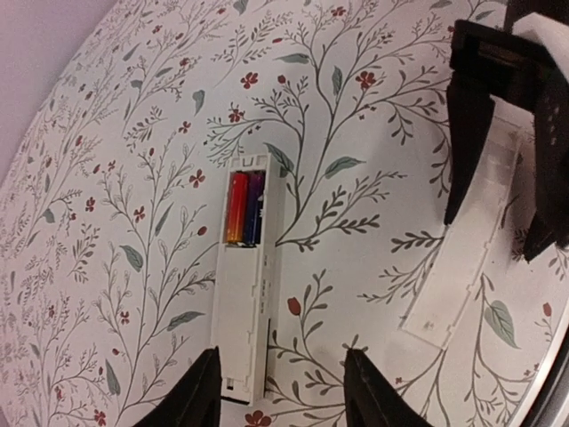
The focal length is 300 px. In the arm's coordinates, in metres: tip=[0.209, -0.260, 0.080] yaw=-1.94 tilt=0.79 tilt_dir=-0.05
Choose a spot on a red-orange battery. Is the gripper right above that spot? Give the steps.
Red-orange battery: at (240, 182)
Spot straight below the gripper: (324, 336)
Error right in the picture ≈ -0.045 m
Error up in the picture ≈ 0.092 m
Picture right, in the arm's axes = (cos(yaw), sin(yaw)) = (cos(-1.94), sin(-1.94)) = (-0.361, -0.933)
Picture up, in the arm's axes = (-sin(yaw), cos(yaw)) = (0.933, -0.361)
Move = error right × picture right + error up × picture up = -0.045 × (-0.361, -0.933) + 0.092 × (0.933, -0.361) = (0.102, 0.009) m
New position = tip + move = (0.209, -0.260) + (0.102, 0.009) = (0.311, -0.251) m
Length of the move = √(0.102² + 0.009²) = 0.102 m
Lined up (within 0.02 m)? 0.102 ≥ 0.02, so no
